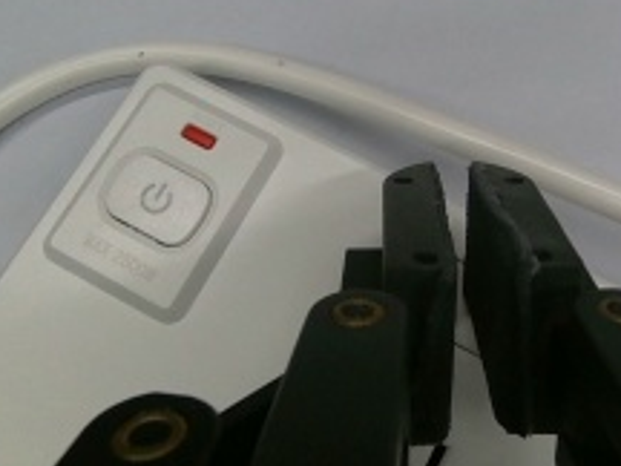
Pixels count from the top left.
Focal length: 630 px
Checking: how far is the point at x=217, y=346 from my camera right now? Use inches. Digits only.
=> 4.4
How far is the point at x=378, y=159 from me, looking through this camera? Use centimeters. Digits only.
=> 14.4
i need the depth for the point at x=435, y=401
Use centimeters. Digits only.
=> 7.8
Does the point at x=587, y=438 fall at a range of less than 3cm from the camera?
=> nope
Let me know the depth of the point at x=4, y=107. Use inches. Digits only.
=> 5.9
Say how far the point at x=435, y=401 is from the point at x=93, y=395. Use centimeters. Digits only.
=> 6.2
